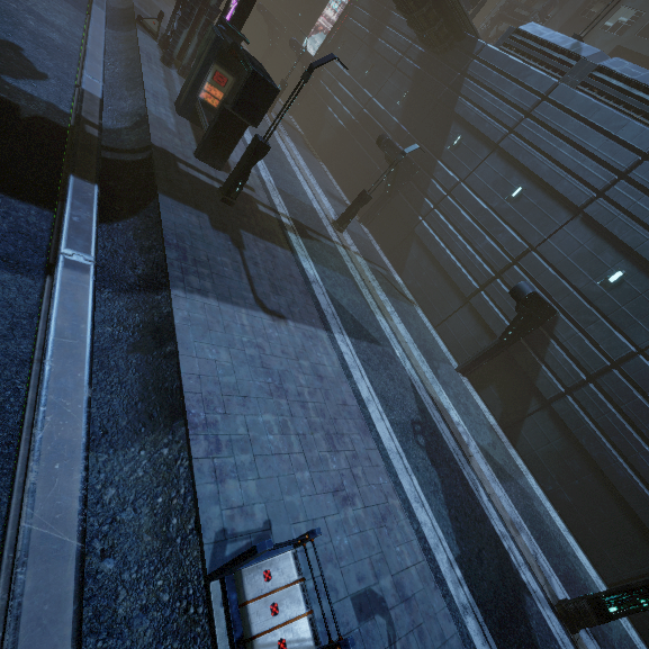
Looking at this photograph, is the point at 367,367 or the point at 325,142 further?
the point at 325,142

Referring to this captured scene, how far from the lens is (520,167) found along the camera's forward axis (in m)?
18.2

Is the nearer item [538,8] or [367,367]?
[367,367]

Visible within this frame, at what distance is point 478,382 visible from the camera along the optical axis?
17427 millimetres

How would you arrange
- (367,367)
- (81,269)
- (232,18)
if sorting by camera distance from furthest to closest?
(232,18) > (367,367) > (81,269)

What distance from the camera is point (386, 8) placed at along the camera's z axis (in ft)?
91.6

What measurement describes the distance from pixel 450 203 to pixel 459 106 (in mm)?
6154

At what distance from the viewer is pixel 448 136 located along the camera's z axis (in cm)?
2159

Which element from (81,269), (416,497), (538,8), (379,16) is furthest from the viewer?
(538,8)

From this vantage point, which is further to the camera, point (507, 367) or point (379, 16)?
point (379, 16)

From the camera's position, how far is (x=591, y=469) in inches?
546

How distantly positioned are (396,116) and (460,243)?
465 inches

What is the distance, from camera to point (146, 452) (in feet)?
19.8

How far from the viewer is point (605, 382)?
1391cm

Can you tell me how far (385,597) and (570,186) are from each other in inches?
698

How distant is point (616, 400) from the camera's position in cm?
1357

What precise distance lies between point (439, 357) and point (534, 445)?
5.28 m

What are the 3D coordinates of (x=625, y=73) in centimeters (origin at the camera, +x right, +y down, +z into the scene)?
(1341, -1117, 1603)

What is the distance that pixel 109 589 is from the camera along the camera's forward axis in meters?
4.85

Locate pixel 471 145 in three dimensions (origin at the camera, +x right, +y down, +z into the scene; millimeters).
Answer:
(8334, -10129, 20341)

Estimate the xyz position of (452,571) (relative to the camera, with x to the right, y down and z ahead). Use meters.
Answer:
(2.87, 5.54, 8.13)

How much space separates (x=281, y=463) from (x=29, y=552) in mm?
3786

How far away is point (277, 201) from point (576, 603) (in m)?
17.0
